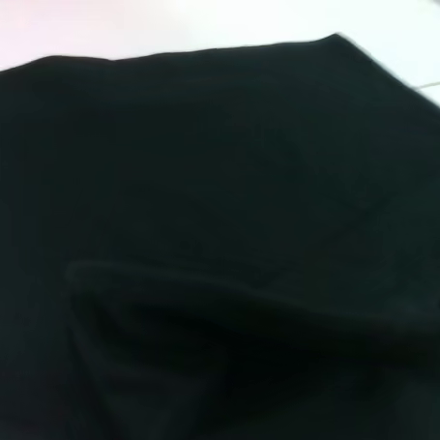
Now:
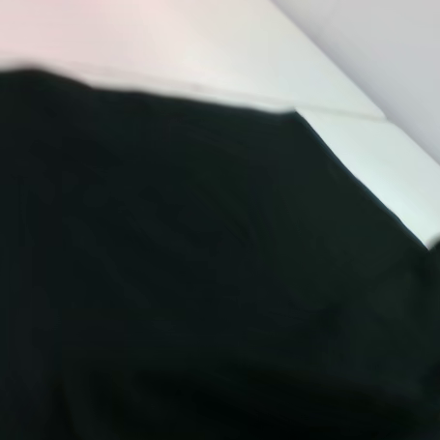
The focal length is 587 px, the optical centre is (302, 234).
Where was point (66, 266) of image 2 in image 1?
[241, 385]
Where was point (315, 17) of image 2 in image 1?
out of view
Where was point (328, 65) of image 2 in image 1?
out of view
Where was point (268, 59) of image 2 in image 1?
[387, 37]
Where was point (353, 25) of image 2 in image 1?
out of view
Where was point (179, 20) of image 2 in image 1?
[287, 29]
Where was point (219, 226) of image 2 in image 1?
[386, 277]
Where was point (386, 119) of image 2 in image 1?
out of view
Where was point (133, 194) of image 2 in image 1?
[289, 267]
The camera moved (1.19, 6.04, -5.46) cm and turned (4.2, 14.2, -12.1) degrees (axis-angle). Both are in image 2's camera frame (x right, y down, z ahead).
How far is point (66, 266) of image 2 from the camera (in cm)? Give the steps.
Same point in image 1: (241, 385)
Lens distortion: small
Without the rotation = (241, 385) rotated by (-4.2, -14.2, 12.1) degrees = (46, 410)
Shift in y = 410 - 266 = 144 px
Pixels from centre = 410 - 234 = 176 px
Depth = (focal length * move down - pixels from centre * move ahead) / shift = (587 * 6.04 - 176 * (-5.46)) / 144 = (3545.48 - (-960.96)) / 144 = 4506.44 / 144 = 31.3 cm
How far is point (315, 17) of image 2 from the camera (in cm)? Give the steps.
Same point in image 1: out of view, so can't triangulate
Depth by eye ≈ 106.0 cm
